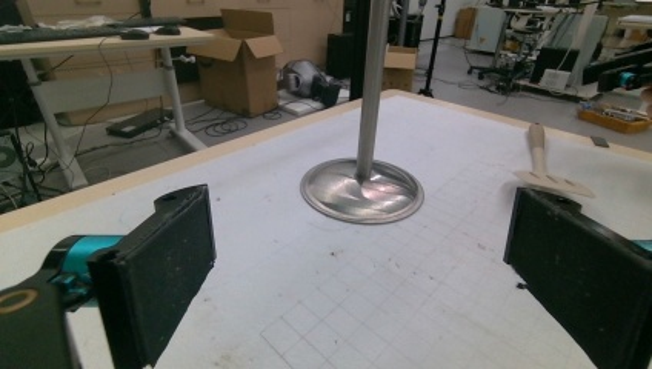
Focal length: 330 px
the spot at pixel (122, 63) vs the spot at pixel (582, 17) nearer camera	the spot at pixel (122, 63)
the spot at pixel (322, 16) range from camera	3.00 meters
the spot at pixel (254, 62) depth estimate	2.10 meters
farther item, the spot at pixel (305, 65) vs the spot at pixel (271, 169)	the spot at pixel (305, 65)
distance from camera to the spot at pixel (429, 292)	0.28 meters
